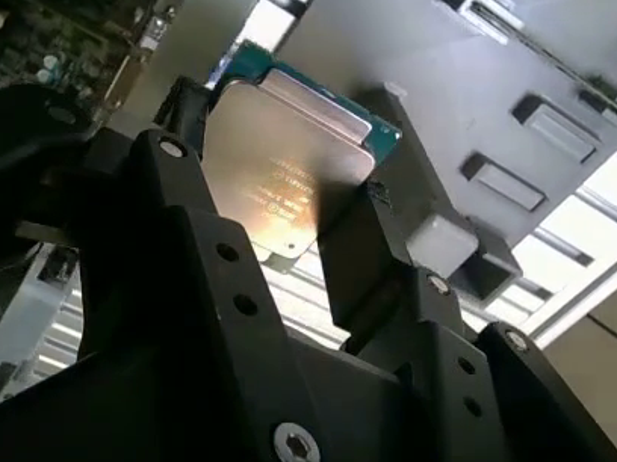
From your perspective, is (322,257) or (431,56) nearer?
(322,257)

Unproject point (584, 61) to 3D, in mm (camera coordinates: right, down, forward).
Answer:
(160, -99, 353)

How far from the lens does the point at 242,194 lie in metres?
0.14

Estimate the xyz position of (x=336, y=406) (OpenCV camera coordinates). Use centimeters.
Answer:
(0.4, 2.3, 8.3)

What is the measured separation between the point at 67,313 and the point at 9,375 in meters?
0.20

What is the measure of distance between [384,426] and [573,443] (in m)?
0.03

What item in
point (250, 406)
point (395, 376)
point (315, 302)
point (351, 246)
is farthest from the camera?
point (315, 302)

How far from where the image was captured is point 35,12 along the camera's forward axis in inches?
11.39

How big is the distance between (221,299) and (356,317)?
0.06 meters

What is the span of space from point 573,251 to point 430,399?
1.324 ft

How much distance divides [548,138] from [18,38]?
12.18 inches

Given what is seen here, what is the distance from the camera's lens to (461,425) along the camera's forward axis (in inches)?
3.29

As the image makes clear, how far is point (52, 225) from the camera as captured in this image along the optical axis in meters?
0.10

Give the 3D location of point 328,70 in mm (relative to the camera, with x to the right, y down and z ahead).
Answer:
(12, -93, 343)

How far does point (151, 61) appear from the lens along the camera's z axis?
0.16m

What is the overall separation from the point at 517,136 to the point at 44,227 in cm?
33.7

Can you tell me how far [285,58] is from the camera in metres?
0.34

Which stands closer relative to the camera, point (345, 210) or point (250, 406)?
point (250, 406)

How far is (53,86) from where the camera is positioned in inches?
12.32

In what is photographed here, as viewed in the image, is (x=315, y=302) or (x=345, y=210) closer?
(x=345, y=210)

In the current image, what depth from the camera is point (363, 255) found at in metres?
0.14

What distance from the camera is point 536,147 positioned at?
0.39 meters

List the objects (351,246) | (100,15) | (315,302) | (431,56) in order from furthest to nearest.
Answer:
(315,302) > (431,56) > (100,15) > (351,246)
